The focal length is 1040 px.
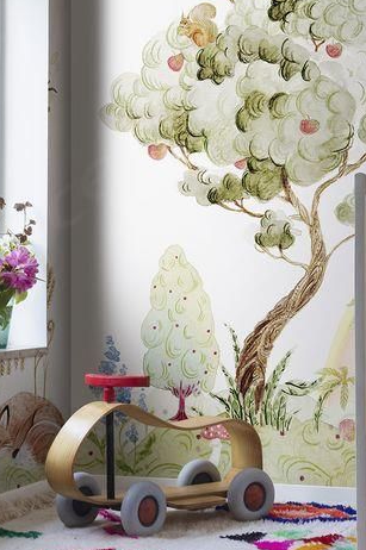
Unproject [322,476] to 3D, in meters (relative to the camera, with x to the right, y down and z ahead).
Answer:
(0.39, 0.56, 2.89)

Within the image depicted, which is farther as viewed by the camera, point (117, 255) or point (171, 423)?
point (117, 255)

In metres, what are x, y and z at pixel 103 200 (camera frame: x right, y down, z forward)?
(-0.24, -0.22, 3.14)

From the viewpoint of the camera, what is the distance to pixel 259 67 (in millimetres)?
2951

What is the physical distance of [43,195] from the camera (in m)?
3.04

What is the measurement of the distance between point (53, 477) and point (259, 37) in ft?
4.45

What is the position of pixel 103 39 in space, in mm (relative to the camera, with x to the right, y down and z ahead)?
(-241, -712, 3150)

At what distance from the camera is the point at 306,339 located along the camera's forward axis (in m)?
2.91

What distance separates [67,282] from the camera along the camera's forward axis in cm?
316

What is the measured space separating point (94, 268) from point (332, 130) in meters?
0.82

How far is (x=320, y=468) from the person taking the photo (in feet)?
9.49

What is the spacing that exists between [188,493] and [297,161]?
97 cm

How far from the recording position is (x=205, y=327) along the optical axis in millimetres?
3023

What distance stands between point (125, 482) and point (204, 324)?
53cm

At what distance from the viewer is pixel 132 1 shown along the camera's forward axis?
3.12 meters

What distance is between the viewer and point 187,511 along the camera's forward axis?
2.74 meters

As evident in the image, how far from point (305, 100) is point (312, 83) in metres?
0.05

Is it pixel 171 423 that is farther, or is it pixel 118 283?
pixel 118 283

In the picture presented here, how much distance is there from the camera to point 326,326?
9.47 ft

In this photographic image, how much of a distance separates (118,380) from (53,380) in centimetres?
57
